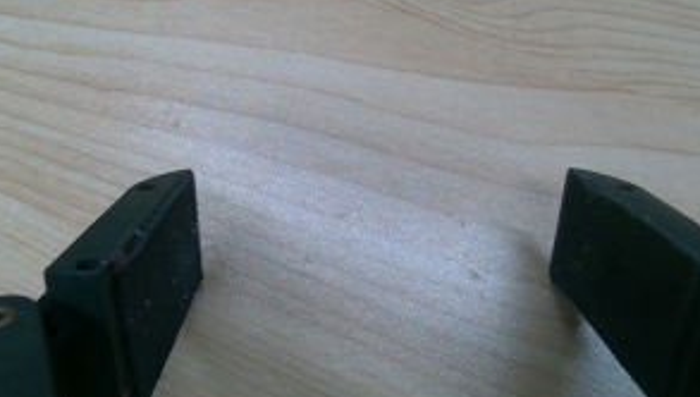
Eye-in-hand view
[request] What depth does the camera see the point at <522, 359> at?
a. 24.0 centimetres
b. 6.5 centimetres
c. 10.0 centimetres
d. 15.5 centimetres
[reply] c
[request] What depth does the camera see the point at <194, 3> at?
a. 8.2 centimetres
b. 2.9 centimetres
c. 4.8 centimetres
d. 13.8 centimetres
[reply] d
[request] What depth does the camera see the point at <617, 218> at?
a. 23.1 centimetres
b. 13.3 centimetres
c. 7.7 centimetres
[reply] c
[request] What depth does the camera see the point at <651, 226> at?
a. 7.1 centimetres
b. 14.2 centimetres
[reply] a
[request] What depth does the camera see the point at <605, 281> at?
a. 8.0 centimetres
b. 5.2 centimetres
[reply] a
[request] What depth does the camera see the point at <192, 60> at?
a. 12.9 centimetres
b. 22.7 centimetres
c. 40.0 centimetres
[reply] a
